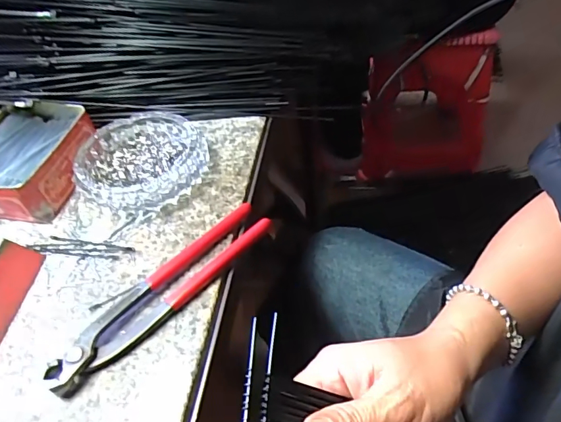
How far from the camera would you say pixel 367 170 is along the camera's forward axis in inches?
57.63

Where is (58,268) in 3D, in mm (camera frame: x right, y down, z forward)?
(-190, 49, 383)

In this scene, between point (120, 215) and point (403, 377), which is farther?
point (120, 215)

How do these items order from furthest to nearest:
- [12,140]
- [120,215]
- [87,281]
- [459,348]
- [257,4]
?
[257,4]
[12,140]
[120,215]
[87,281]
[459,348]

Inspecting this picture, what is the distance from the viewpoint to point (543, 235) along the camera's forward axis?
12.42 inches

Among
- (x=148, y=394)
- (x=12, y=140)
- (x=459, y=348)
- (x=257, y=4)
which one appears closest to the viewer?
(x=459, y=348)

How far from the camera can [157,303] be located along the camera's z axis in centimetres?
34.7

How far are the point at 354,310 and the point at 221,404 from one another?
2.551 ft

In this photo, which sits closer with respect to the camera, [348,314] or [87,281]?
[87,281]

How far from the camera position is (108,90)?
1.577 ft

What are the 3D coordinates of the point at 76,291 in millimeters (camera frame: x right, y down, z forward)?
(-167, 66, 365)

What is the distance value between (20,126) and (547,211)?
0.502 m

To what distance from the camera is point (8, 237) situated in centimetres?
42.4

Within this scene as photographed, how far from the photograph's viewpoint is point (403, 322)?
1.512ft

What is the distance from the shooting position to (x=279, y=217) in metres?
1.201

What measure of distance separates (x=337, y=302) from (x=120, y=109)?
318 mm

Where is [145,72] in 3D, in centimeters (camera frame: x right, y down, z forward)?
(-14.7, -15.0, 48.5)

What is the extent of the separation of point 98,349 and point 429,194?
106.4 cm

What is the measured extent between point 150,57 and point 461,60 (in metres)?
1.026

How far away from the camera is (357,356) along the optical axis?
247mm

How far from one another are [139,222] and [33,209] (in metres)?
0.098

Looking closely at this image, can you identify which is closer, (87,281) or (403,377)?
(403,377)

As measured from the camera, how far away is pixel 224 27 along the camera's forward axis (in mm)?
501
